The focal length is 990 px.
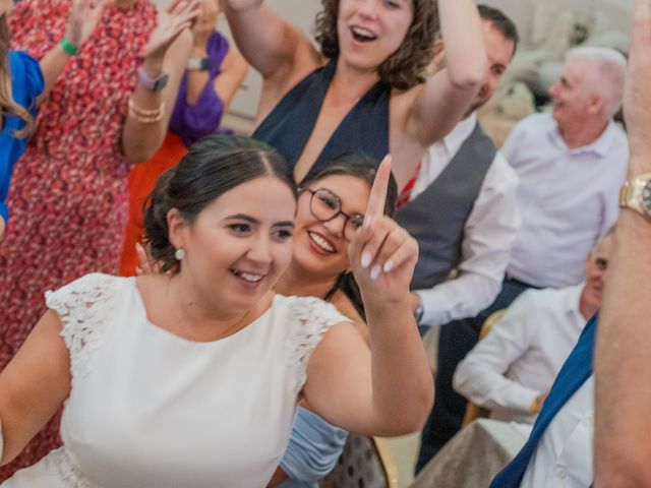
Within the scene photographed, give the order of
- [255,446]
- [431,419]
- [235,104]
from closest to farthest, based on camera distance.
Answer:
[255,446] < [431,419] < [235,104]

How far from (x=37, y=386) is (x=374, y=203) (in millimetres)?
641

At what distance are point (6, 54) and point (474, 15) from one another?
99 centimetres

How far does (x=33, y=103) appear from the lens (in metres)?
2.23

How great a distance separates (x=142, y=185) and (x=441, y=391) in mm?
1250

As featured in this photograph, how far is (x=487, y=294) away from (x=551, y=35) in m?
3.40

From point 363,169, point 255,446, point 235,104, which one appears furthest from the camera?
point 235,104

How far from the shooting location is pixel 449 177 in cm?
284

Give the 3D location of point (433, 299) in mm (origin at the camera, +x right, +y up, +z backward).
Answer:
(310, -159, -2838)

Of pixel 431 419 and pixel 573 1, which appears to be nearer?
pixel 431 419

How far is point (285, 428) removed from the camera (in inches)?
60.1

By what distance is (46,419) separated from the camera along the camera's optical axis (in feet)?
5.09

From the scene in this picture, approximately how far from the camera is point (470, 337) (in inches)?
136

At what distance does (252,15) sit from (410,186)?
1.89ft

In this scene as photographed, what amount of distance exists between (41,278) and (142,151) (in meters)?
0.39

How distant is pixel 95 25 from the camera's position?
2.25 m

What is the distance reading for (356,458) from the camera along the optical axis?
1.97 meters

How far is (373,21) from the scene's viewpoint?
220 cm

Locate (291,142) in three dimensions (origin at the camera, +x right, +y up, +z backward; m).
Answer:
(-0.08, 0.23, -2.22)

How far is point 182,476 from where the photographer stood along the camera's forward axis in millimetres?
1464

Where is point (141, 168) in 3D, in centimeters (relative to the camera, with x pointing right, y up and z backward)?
(-56, 23, -303)

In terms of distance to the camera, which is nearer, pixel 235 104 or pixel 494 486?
pixel 494 486
